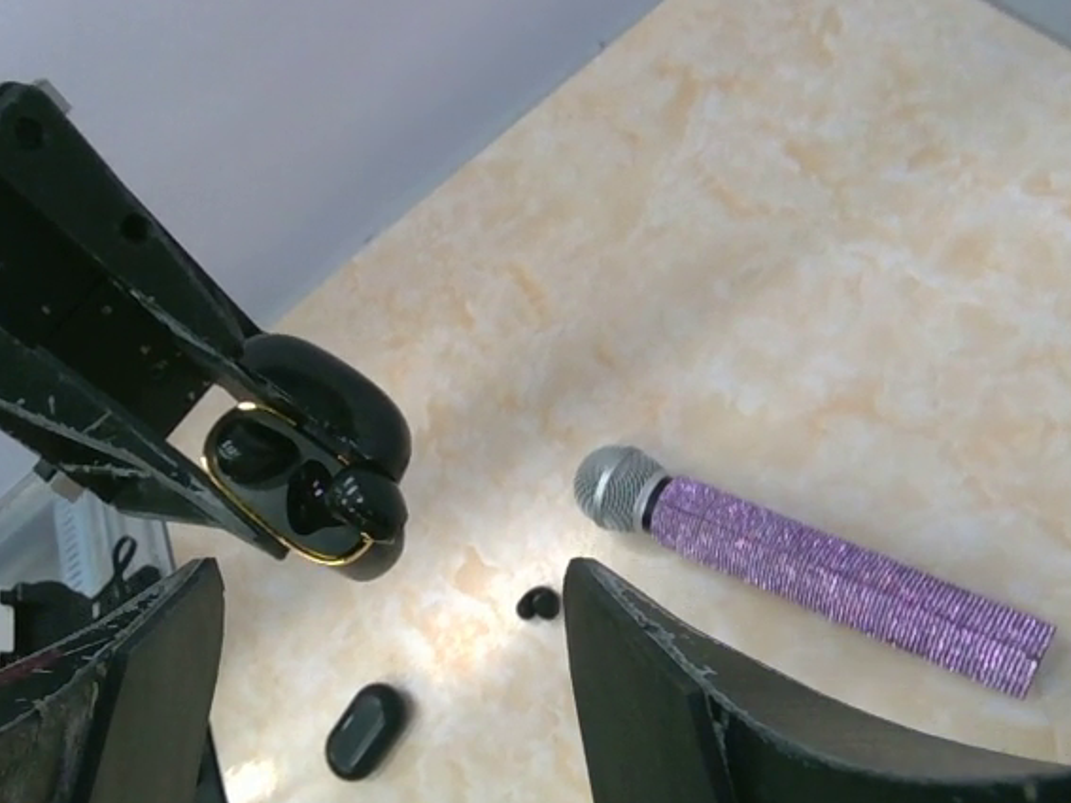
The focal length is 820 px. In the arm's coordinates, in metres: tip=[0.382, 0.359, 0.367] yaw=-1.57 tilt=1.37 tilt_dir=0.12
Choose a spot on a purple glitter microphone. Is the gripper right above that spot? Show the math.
Purple glitter microphone: pixel (985, 641)
Spot straight below the gripper: (739, 762)
Gap right in the picture ≈ 0.118 m
Gap up in the picture ≈ 0.039 m
Picture right, in the arm's axes = (cos(yaw), sin(yaw)) = (cos(-1.57), sin(-1.57)) = (0.001, -1.000)
Picture up, in the arm's axes = (-sin(yaw), cos(yaw)) = (1.000, 0.001)
Move = gap right × picture right + gap up × picture up = 0.118 × (0.001, -1.000) + 0.039 × (1.000, 0.001) = (0.039, -0.118) m
Goal = tip + move = (0.382, 0.359) + (0.039, -0.118) = (0.421, 0.241) m
Distance to move = √(0.039² + (-0.118)²) = 0.124 m
Lined up (within 0.02 m)? 0.124 ≥ 0.02, so no
